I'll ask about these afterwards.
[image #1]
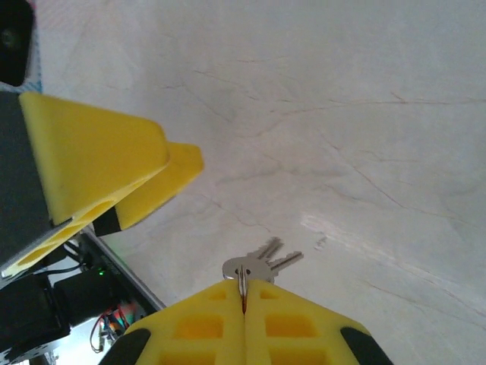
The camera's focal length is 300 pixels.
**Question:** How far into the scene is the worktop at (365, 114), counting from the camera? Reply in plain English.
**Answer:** The distance from the camera to the worktop at (365, 114) is 15.4cm.

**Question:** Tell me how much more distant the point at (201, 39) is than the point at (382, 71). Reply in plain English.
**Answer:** In this image, the point at (201, 39) is behind the point at (382, 71) by roughly 7.8cm.

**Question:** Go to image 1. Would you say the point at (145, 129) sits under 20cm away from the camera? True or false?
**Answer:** True.

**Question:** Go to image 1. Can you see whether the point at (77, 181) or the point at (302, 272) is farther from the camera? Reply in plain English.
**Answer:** Between the point at (77, 181) and the point at (302, 272), the more distant from the lens is the point at (302, 272).

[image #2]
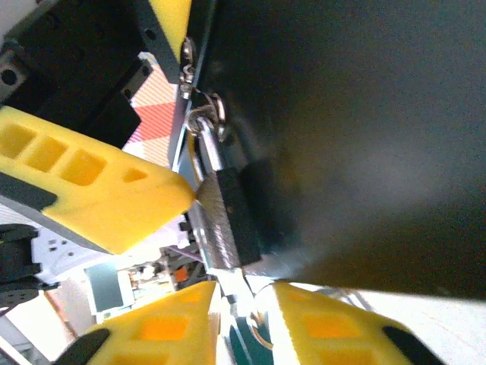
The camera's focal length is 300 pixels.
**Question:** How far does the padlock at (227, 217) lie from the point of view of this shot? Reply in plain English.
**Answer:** The padlock at (227, 217) has a depth from the camera of 9.0cm.

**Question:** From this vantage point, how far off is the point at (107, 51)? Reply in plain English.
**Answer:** The camera is separated from the point at (107, 51) by 14.5cm.

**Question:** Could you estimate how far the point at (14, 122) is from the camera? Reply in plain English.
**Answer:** The estimated depth of the point at (14, 122) from the camera is 9.2cm.

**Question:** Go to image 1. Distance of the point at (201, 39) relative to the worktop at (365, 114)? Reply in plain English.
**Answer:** The segment joining the worktop at (365, 114) and the point at (201, 39) has a length of 13.7cm.

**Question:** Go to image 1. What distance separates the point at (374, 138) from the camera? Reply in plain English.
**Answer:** The depth of the point at (374, 138) is 15.2cm.

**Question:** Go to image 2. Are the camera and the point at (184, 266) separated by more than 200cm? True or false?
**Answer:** True.

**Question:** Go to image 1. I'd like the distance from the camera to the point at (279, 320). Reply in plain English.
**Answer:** The photo places the point at (279, 320) at a depth of 7.1cm.

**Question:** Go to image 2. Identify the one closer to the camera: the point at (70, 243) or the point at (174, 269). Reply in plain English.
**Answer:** Between the point at (174, 269) and the point at (70, 243), the nearer to the camera turns out to be the point at (70, 243).

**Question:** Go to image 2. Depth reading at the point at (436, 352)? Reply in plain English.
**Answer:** Seen from the camera, the point at (436, 352) lies at a depth of 25.2cm.

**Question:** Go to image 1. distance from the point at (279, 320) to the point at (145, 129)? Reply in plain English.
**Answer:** The distance from the point at (279, 320) to the point at (145, 129) is 6.8cm.

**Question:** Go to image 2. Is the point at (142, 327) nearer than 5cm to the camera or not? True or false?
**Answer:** False.

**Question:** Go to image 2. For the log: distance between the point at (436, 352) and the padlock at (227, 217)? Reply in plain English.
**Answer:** From the point at (436, 352) to the padlock at (227, 217) it is 27.1cm.

